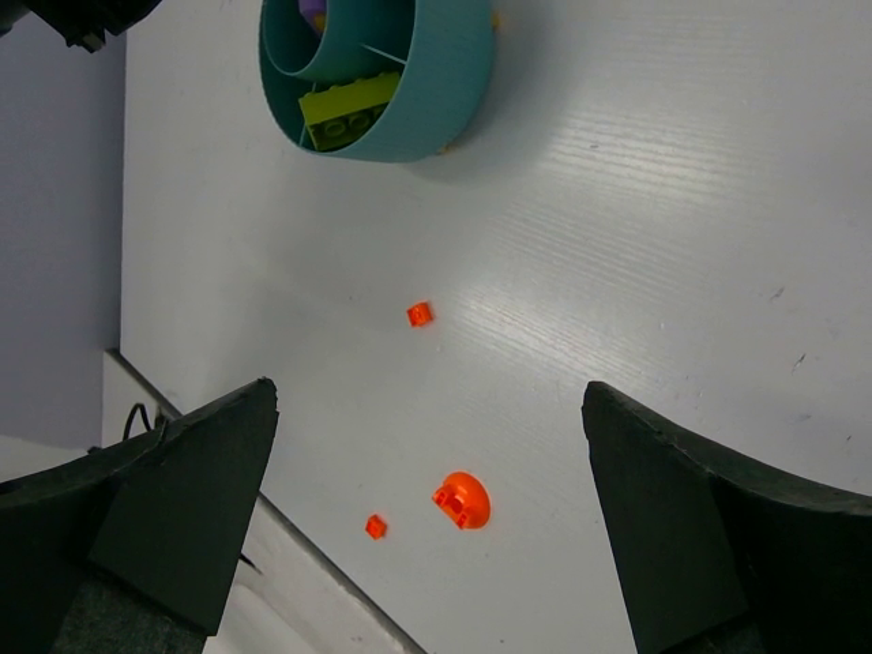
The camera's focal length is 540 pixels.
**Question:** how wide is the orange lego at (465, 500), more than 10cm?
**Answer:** No.

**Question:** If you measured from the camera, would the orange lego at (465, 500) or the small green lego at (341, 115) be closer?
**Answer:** small green lego

